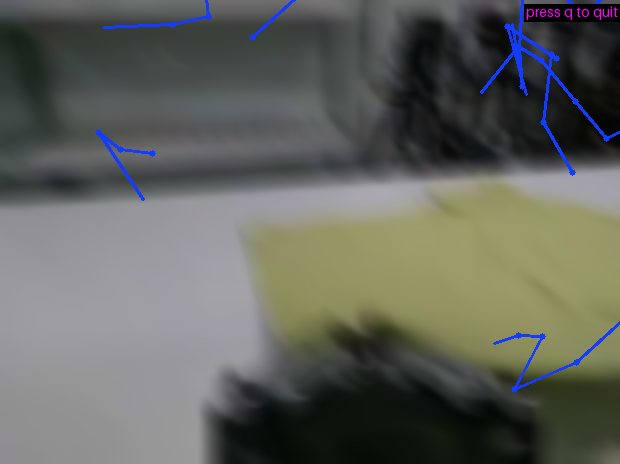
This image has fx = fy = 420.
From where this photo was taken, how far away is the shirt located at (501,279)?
45.0 cm.
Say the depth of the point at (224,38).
137.4 cm.
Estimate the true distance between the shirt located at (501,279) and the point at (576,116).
131.1 cm.
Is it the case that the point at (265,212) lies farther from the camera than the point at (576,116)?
No.
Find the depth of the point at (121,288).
46.7 cm.
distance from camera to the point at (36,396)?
33.7 cm.
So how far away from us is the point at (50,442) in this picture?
30.0 cm.
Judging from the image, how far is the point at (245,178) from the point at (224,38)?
46.4 cm.
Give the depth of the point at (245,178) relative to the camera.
152.9 cm.
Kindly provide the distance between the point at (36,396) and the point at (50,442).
5.3 cm.
